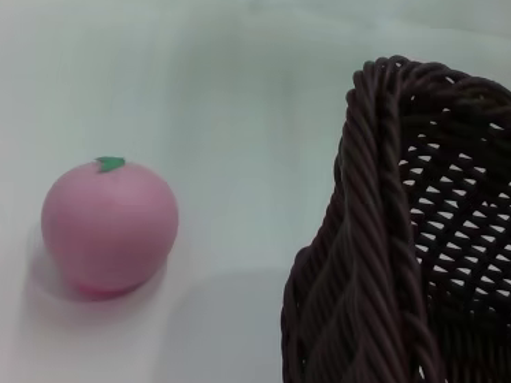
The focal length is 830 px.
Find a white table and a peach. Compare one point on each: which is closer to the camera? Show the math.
White table: pixel (252, 38), depth ≈ 56.5 cm
Peach: pixel (108, 226), depth ≈ 36.4 cm
Comparison: 36.4 < 56.5
Closer: peach
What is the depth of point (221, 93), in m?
0.521
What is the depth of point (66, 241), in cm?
36.6
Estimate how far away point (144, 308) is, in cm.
39.8
